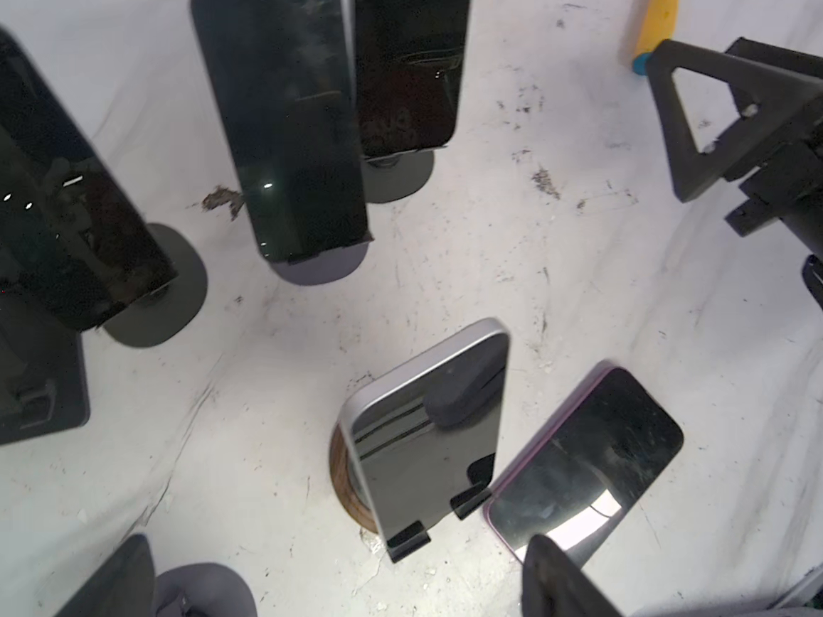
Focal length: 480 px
**With a dark bar growing down from the image's top, would the yellow handle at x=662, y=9 stay uncovered longer than the phone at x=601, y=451?**
no

**A person stands in front of the camera, facing it. Which of their hands, right or left, is farther from the yellow handle?**
right

**If y counts upward from the bottom of the image, does max(y of the yellow handle, y of the phone) equal the y of the yellow handle?**
yes

